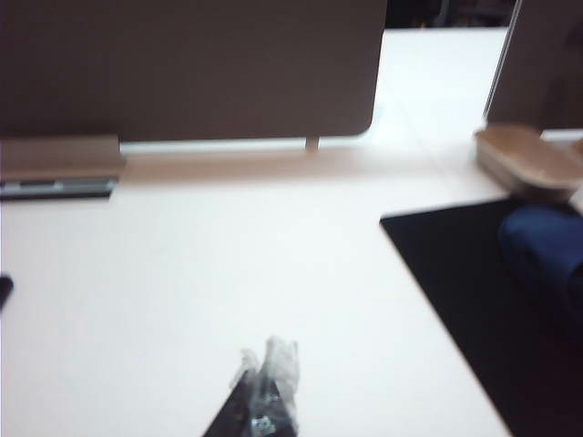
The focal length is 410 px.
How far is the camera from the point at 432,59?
1.12m

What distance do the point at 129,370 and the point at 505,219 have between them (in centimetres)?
50.8

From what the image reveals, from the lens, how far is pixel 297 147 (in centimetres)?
75.4

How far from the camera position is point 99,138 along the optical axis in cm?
66.1

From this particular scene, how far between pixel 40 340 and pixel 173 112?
0.39 meters

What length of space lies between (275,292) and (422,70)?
0.81 meters

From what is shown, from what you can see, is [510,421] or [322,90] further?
[322,90]

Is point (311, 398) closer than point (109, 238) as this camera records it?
Yes

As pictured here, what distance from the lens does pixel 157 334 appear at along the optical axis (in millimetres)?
437

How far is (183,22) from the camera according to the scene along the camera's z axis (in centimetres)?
58.9

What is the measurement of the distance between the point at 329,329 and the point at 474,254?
0.726 ft

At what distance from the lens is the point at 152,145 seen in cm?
75.3

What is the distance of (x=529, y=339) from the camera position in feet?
1.41

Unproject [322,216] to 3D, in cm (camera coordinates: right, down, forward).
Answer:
(3.8, -0.1, 59.4)

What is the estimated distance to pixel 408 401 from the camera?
1.246 feet

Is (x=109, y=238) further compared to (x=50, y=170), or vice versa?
(x=50, y=170)

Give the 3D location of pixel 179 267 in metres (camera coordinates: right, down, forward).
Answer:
(-0.145, 0.062, 0.514)
